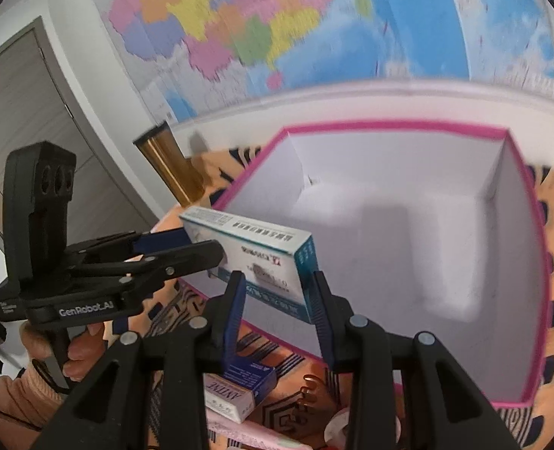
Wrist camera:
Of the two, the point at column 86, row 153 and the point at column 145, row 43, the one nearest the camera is the point at column 145, row 43.
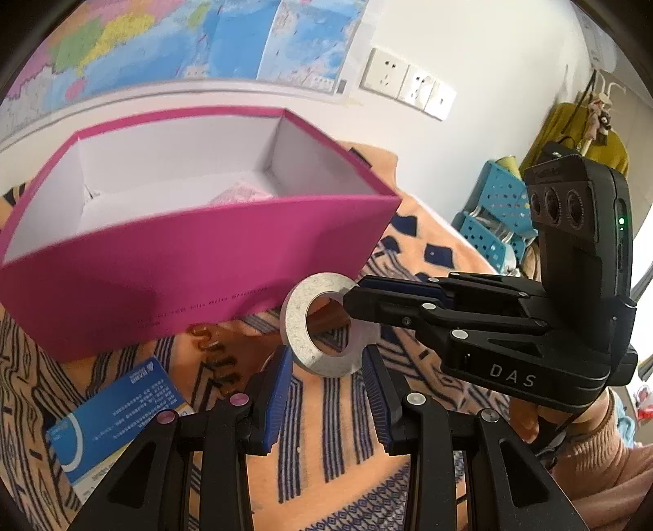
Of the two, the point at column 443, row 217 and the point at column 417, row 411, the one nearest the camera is the point at column 417, row 411.
